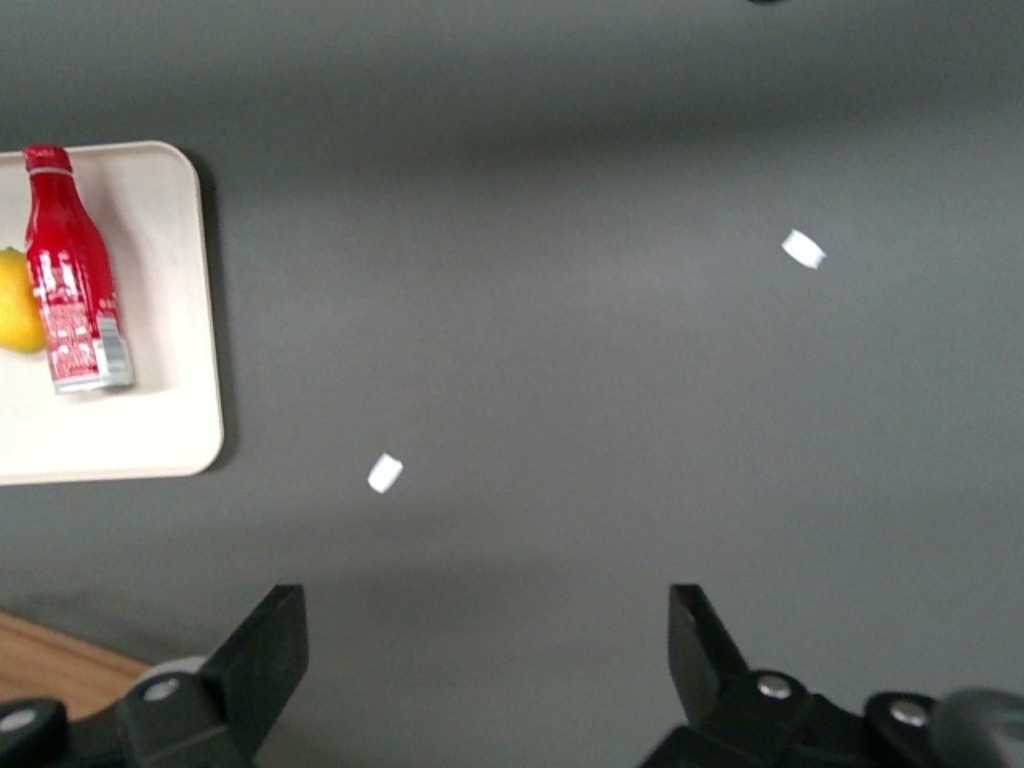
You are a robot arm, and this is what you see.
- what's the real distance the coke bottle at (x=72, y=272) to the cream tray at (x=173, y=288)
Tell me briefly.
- Best guess: 6.7 cm.
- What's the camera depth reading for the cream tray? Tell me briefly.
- Roughly 49.8 cm from the viewpoint.
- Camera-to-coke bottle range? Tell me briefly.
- Maybe 45.5 cm.
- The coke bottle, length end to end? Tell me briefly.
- 18.4 cm.
